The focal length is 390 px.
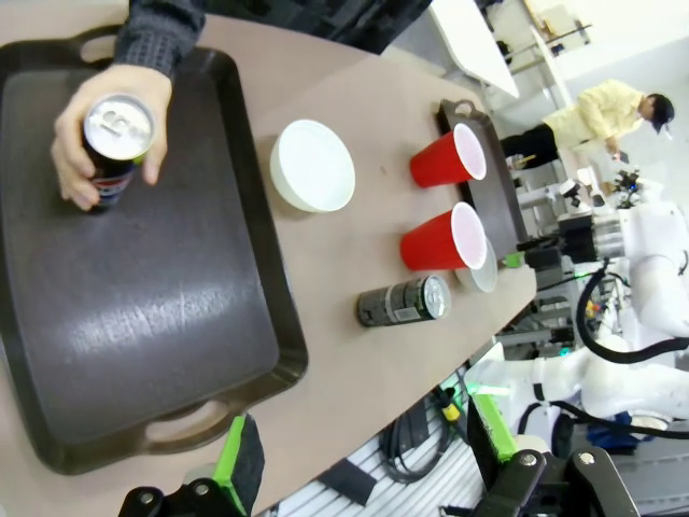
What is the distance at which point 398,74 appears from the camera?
28.33 inches

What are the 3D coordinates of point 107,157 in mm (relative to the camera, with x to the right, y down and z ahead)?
(-150, -68, 210)

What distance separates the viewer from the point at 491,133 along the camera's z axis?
3.154 feet

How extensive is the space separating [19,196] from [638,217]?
0.802 m

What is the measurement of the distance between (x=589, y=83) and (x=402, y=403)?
4.112 meters

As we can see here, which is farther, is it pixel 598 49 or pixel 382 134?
pixel 598 49

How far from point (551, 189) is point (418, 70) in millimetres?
1825

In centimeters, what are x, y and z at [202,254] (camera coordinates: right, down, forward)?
(-13.8, -1.0, 36.7)

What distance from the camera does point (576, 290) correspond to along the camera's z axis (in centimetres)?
206.6

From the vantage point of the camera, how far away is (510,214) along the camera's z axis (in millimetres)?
990

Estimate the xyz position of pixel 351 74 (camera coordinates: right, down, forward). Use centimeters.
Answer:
(1.3, -31.8, 60.3)

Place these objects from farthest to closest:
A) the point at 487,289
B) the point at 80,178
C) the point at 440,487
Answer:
the point at 440,487
the point at 487,289
the point at 80,178

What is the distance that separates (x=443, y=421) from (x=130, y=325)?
73.3cm

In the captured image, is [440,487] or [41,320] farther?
[440,487]

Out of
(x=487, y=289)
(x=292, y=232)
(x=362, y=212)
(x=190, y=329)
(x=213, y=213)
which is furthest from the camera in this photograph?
(x=487, y=289)

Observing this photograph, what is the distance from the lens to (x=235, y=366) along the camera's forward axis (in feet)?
1.209

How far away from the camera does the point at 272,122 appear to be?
1.526 feet

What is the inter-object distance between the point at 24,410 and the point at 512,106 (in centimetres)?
430.9

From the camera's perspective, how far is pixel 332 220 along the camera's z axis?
1.658ft

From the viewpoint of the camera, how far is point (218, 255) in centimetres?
37.9

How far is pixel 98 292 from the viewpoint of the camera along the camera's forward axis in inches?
11.33

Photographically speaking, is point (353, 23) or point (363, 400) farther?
point (353, 23)

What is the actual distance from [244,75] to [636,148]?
14.728ft
